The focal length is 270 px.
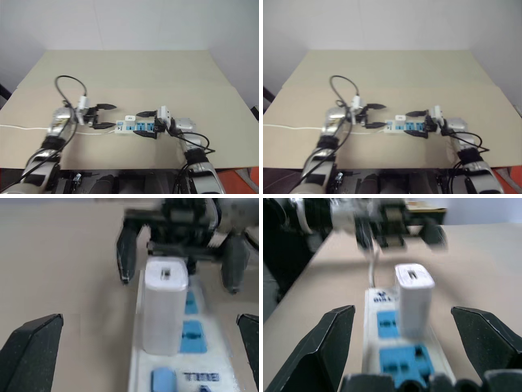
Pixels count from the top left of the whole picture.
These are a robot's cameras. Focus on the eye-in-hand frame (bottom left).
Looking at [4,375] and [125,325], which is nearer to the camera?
[4,375]

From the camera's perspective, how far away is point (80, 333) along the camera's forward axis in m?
0.231

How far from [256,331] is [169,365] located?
7.7 centimetres

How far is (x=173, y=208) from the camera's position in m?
0.238

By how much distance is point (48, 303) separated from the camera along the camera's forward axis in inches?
10.73

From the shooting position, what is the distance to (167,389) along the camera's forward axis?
0.468 feet

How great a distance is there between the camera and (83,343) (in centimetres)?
22.1

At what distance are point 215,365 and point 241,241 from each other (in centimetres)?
10.6

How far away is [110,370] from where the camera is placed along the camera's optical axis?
196 millimetres

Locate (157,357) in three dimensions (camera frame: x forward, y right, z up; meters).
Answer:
(0.165, 0.017, -0.039)

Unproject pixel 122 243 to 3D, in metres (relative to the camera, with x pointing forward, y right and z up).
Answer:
(0.213, -0.006, 0.041)

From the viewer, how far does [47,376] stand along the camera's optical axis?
8.4 centimetres

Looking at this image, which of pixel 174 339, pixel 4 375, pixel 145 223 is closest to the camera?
pixel 4 375

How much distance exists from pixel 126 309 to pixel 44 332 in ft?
0.595

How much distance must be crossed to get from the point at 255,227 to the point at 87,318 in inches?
8.70

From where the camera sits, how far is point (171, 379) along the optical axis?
149mm

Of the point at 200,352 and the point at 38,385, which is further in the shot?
the point at 200,352
